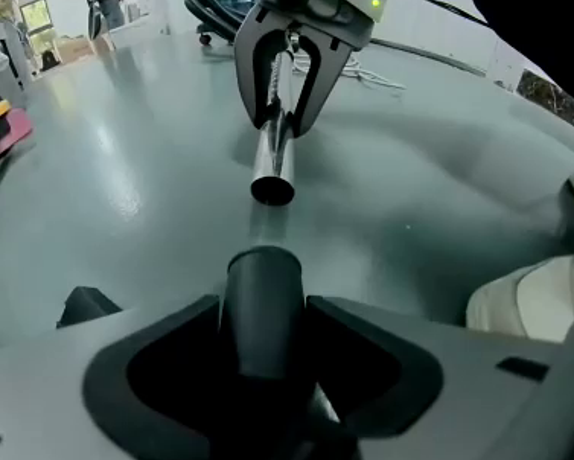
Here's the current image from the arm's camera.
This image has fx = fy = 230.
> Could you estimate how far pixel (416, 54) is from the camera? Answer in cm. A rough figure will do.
Pixel (416, 54) sits about 70 centimeters away.
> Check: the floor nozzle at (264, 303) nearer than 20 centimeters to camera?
Yep
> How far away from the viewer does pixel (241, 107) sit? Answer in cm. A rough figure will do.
It's 35 centimeters away.
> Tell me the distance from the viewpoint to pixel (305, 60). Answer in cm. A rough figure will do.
That's 52 centimeters.
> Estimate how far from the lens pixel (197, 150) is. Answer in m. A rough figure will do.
Around 0.27 meters.
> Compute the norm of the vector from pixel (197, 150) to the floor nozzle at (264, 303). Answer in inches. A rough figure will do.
10 inches or so.
